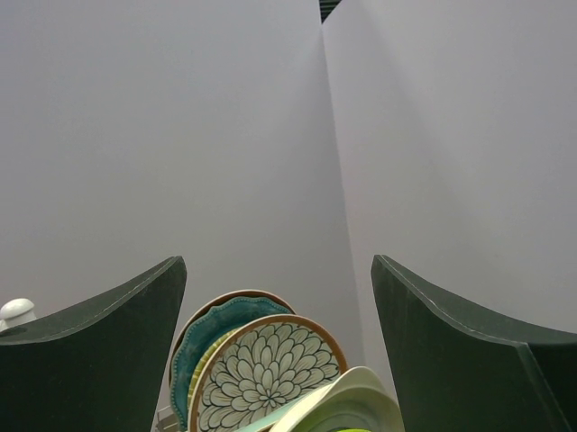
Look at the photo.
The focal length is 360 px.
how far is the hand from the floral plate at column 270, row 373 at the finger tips 0.328 meters
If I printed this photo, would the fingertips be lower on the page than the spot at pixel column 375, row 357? no
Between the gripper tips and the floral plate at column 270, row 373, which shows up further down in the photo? the floral plate at column 270, row 373
